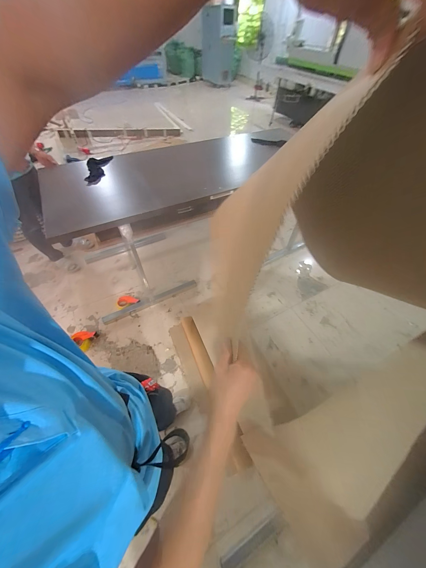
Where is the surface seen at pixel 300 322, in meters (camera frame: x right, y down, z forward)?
(0.697, 0.304, 1.652)

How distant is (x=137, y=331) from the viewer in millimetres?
1572

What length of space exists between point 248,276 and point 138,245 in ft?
3.901

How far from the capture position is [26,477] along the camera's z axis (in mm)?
168

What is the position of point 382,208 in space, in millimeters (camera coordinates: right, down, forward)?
(521, -231, 639)

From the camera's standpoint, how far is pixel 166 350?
149.9 centimetres

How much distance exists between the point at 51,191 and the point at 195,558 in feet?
6.192

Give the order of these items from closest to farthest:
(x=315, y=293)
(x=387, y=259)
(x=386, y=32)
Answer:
(x=386, y=32) → (x=387, y=259) → (x=315, y=293)

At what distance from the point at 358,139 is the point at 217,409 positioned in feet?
2.238

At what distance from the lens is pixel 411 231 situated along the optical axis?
0.637 m

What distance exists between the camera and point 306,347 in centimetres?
151.1

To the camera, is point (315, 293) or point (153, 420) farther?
point (315, 293)

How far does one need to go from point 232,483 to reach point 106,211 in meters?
1.860

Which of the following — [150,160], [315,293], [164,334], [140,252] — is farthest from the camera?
[140,252]

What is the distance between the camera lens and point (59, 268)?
1.771m

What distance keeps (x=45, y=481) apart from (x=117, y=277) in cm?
185.0

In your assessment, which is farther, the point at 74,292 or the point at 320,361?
the point at 74,292

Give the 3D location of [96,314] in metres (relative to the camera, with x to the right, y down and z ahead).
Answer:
(-0.922, 0.244, 1.642)

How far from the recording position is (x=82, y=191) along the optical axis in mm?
1444

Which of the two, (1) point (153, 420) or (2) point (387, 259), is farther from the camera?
(2) point (387, 259)

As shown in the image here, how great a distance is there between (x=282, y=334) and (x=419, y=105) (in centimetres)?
138.7

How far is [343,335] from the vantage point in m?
1.538

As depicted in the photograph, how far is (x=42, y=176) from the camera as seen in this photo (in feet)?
4.554
